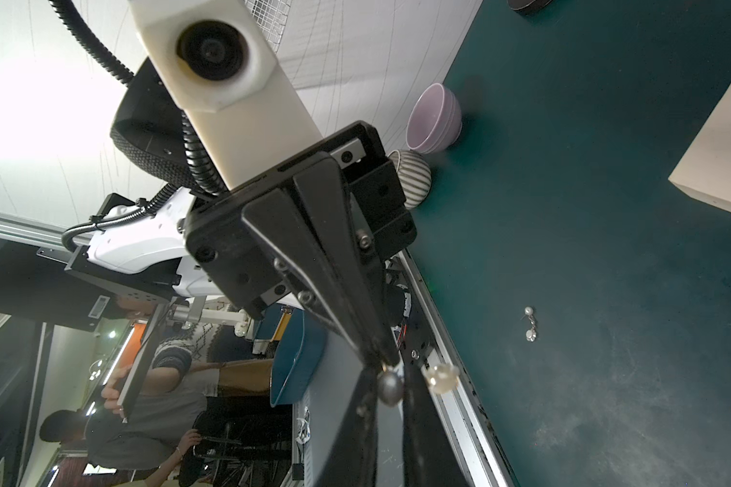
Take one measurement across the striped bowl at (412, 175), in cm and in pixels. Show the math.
Real size ≈ 8.7 cm
Edges: (405, 150), (422, 201)
Size in pixels = √((422 - 405)² + (201 - 150)²) = 54 px
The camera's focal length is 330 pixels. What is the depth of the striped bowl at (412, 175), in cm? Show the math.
Distance from the camera = focal length · real size / size in pixels = 330 · 8.7 / 54 = 53.2 cm
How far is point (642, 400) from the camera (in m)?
0.236
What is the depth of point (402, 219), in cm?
17.1
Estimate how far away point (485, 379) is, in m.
0.356
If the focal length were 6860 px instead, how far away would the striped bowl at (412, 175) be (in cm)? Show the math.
Distance from the camera = focal length · real size / size in pixels = 6860 · 8.7 / 54 = 1105.2 cm
